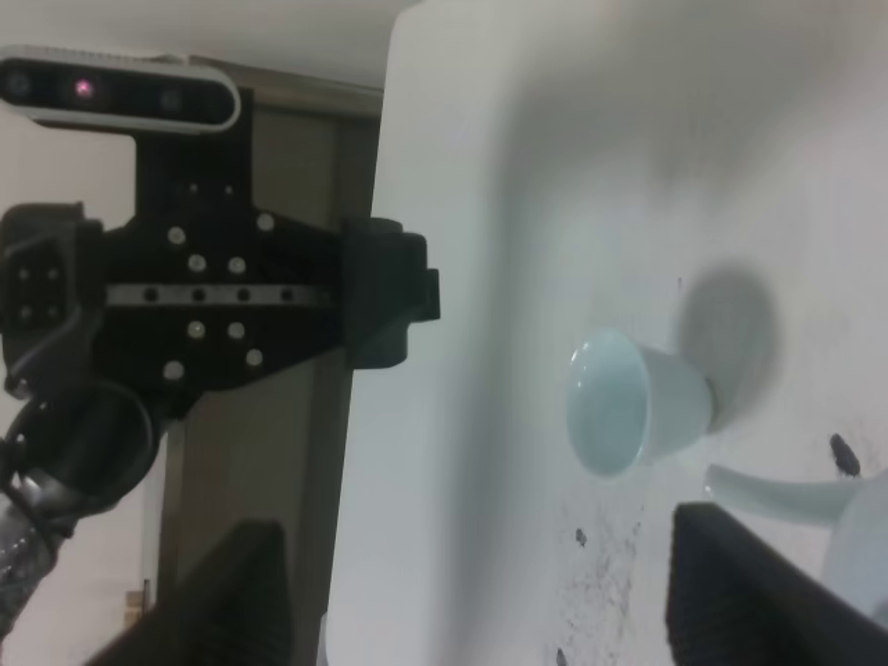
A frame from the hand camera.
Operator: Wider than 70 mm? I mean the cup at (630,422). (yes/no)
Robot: No.
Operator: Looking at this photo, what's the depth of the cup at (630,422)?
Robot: Depth: 32.6 cm.
